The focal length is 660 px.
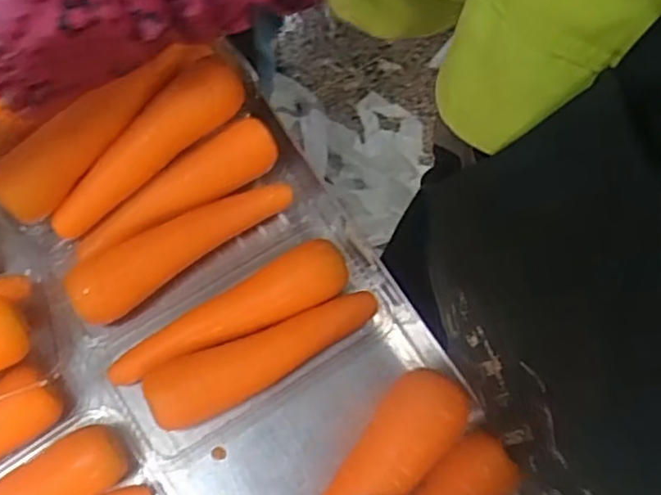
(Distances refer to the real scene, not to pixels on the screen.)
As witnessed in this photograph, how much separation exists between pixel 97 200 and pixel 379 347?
251mm

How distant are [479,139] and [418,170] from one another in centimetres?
123.9

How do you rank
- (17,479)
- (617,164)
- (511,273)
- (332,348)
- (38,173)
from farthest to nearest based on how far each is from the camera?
(332,348)
(38,173)
(17,479)
(511,273)
(617,164)

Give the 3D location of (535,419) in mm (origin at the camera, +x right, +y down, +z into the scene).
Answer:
(95, 83, 326)

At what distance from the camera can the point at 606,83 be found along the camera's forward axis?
0.234 meters

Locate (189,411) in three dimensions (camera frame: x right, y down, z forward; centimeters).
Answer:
(-10.2, 12.0, 45.7)

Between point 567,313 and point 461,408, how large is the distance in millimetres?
163

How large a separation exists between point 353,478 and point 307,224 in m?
0.217

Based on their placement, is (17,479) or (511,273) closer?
(511,273)

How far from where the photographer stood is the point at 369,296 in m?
0.524

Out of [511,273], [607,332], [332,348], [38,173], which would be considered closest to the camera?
[607,332]

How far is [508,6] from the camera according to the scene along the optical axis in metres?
0.244

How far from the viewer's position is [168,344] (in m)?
0.480

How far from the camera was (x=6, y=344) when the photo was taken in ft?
1.380

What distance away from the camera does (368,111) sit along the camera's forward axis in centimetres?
164.0

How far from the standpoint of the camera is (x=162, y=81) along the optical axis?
50.2 cm

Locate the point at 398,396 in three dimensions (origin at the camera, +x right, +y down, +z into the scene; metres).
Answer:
(0.043, 0.099, 0.434)

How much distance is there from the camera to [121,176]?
0.495 m

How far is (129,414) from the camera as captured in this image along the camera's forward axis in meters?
0.478

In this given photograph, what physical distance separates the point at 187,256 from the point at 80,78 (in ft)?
0.511

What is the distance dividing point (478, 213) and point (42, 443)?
0.353m
